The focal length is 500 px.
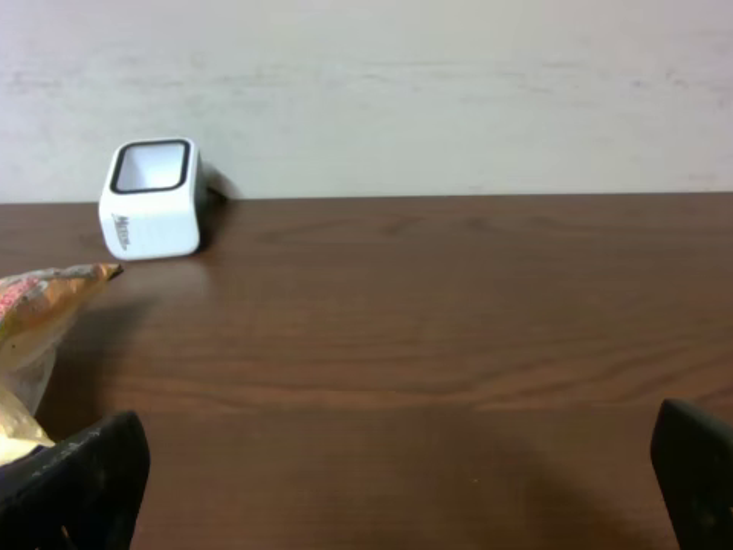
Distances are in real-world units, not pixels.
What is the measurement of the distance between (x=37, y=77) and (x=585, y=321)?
2.017 feet

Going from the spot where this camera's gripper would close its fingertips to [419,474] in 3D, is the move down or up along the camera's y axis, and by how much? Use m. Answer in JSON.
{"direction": "down", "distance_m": 0.078}

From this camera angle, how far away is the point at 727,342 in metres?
0.356

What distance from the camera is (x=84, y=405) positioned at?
33.9cm

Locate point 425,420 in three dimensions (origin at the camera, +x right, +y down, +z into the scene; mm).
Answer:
(37, 92, 310)

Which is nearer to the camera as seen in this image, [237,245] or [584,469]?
[584,469]

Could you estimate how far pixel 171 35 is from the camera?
0.525 m

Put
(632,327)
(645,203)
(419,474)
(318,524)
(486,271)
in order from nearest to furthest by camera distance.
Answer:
(318,524)
(419,474)
(632,327)
(486,271)
(645,203)

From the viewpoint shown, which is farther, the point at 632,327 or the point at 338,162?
the point at 338,162

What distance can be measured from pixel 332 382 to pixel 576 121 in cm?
41.8

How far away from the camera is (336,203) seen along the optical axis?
601 millimetres

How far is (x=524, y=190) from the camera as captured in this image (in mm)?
599

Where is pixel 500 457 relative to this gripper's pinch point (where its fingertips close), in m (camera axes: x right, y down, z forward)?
(0.073, 0.071, 0.189)

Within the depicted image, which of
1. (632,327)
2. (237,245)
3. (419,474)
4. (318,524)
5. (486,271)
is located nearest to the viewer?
(318,524)

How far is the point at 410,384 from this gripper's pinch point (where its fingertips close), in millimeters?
248

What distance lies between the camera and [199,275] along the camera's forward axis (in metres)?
0.475

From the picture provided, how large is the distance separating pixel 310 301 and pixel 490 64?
0.323 m

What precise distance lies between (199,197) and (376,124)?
210mm

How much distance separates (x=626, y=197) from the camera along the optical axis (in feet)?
1.914

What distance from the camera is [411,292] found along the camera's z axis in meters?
0.432

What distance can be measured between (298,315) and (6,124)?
44.7 centimetres

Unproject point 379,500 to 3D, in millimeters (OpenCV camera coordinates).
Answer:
(7, 121, 266)

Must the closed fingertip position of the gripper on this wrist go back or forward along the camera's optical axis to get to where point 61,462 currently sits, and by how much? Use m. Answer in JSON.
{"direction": "back", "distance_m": 0.019}

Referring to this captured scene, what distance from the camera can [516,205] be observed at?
0.579 meters

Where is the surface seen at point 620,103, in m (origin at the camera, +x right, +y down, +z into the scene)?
(0.286, -0.193, 0.538)

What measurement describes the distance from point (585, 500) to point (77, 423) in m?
0.311
